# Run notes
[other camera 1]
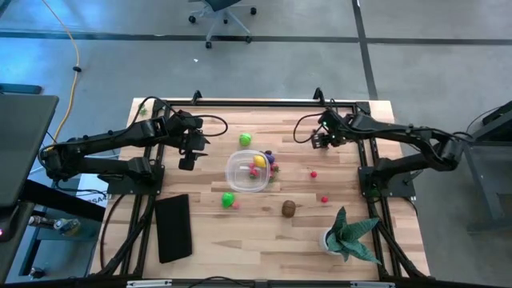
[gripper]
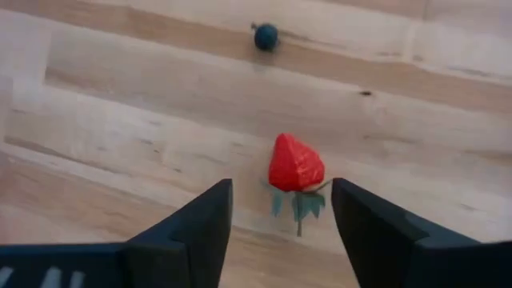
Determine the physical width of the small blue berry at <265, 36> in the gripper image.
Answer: 1.4 cm
